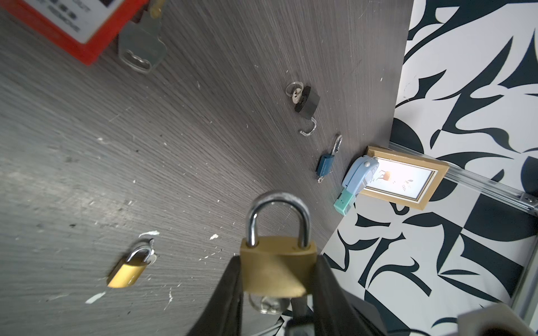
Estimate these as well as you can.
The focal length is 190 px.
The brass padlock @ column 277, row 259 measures 1.4 inches across.
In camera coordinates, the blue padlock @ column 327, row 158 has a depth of 13.5 inches.
